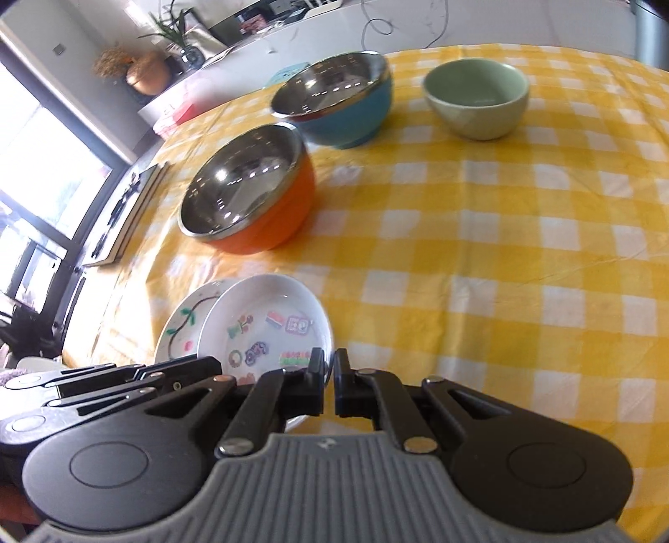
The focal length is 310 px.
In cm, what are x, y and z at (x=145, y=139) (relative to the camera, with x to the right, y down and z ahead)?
(-152.6, -117.5, 207.5)

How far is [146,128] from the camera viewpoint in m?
2.038

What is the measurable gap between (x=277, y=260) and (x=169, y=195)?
0.991 feet

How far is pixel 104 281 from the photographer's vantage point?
0.430 metres

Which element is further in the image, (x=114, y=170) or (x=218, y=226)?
(x=114, y=170)

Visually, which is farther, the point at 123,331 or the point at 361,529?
the point at 123,331

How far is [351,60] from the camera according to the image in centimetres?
27.9

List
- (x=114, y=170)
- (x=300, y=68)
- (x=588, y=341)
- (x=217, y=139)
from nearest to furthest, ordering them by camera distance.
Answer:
(x=588, y=341) < (x=217, y=139) < (x=300, y=68) < (x=114, y=170)

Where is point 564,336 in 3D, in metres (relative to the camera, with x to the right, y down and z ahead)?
(0.144, 0.034, 0.151)

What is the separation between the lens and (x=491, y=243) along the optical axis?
19.9 centimetres

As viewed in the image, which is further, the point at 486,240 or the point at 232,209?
the point at 232,209

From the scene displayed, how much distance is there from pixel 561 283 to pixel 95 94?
279.7cm

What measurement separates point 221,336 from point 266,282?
0.147 ft

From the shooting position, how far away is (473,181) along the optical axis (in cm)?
22.8

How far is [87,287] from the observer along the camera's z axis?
1.522 ft

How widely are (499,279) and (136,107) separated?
2750 mm

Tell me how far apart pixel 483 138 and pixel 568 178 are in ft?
0.269

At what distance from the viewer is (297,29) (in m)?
1.147

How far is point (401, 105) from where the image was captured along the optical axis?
0.310 meters

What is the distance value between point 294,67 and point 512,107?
129.7cm

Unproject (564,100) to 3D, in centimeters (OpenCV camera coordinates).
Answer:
(25.3, -19.5, 22.2)

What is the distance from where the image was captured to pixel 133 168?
2.032 metres

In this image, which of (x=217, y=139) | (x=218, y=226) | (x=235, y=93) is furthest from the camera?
(x=235, y=93)
